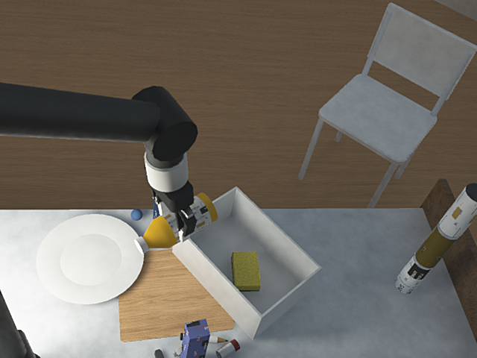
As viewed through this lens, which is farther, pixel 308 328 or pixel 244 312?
pixel 308 328

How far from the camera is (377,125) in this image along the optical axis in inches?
93.95

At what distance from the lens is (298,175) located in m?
2.723

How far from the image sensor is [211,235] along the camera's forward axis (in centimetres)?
139.8

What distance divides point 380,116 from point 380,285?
1220 millimetres

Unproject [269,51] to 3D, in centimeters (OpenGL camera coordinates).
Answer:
(19.7, 81.3, -338.8)

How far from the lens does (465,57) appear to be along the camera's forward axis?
222.8 cm

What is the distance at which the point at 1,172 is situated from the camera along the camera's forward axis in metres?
2.492

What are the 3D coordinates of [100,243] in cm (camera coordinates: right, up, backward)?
(-34.4, -16.1, -133.4)

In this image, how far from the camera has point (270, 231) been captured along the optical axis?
1.330 meters

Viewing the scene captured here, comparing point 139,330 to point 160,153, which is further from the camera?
point 139,330

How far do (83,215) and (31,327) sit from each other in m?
0.303

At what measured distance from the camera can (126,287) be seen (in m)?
1.256

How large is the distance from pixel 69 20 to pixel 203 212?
106.03 inches

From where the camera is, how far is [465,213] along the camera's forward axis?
3.615 feet

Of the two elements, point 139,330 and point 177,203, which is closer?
point 177,203

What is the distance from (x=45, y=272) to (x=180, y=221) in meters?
0.489

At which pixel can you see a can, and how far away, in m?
(434,248), 1.212 m
